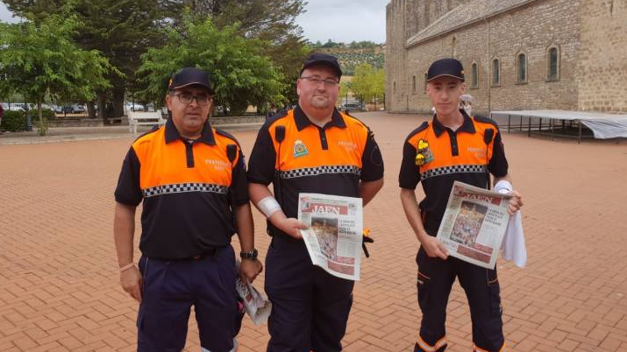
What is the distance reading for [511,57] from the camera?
121 ft

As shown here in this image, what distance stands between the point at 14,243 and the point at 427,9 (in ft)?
189

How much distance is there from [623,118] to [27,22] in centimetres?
2785

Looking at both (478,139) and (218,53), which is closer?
(478,139)

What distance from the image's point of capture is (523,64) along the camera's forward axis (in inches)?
1406

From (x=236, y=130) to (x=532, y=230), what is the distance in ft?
82.7

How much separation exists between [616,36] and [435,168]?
91.1 feet

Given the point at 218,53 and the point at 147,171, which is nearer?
the point at 147,171

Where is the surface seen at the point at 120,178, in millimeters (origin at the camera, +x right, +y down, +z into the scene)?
(-1043, 12, 2815)

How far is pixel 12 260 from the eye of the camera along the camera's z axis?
6.28 metres

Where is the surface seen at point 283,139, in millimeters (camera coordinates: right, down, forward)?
(-166, -203, 2899)

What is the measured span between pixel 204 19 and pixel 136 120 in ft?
35.0

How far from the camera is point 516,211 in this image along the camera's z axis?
2.94m

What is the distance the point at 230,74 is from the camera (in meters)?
27.3

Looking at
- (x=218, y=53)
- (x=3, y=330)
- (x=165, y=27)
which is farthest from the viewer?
(x=165, y=27)

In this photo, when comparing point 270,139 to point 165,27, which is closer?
point 270,139

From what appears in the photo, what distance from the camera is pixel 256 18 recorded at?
37.4m

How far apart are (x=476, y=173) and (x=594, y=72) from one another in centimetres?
2902

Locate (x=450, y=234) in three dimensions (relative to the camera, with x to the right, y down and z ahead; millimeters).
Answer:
(809, 345, 3065)

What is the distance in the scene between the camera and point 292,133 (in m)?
2.91

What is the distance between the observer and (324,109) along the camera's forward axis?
9.49 ft

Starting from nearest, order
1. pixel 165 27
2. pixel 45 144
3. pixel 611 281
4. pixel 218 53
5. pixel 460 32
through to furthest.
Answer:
pixel 611 281 < pixel 45 144 < pixel 218 53 < pixel 165 27 < pixel 460 32

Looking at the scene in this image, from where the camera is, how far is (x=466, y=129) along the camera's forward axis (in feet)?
10.4
